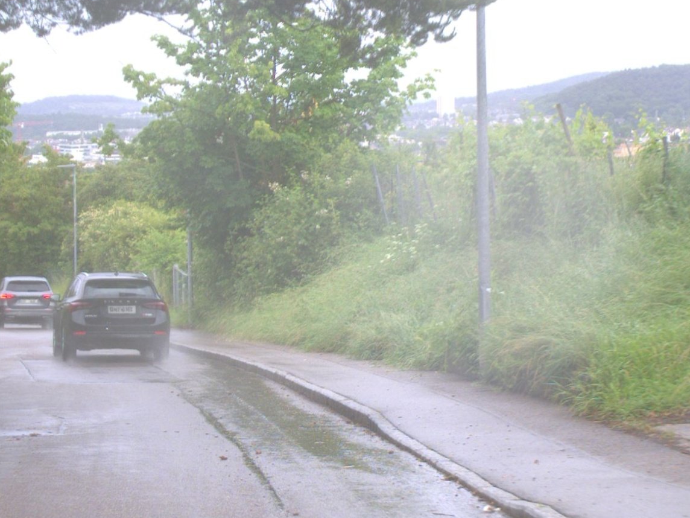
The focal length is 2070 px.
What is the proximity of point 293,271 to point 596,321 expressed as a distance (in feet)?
72.7

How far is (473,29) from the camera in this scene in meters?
18.7

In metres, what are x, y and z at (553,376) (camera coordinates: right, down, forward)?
(1.95, 1.09, 19.42)

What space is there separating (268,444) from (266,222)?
26753mm

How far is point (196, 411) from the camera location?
2201cm

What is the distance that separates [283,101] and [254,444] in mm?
26118

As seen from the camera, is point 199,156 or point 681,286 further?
point 199,156

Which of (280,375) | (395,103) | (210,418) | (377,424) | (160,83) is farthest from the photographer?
(395,103)

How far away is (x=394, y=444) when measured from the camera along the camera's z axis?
1724 centimetres

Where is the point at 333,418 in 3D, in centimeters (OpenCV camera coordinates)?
(-12, 158, 2070)

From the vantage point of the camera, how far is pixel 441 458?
15.6 metres

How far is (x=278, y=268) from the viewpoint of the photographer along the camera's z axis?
45563mm

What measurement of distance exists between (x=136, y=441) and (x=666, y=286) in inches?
214

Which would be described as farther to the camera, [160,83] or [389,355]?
[160,83]

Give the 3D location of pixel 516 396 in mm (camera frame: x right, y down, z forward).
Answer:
(1677, 1338, 20322)

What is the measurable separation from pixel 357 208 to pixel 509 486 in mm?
29005

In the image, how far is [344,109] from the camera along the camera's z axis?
43.8 meters

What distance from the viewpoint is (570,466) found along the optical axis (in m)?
14.1

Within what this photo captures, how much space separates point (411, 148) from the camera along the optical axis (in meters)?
43.0

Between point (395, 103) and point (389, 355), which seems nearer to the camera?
point (389, 355)

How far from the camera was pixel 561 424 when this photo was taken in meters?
17.5

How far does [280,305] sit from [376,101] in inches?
228

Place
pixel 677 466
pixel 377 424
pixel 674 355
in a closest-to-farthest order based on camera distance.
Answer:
pixel 677 466, pixel 674 355, pixel 377 424
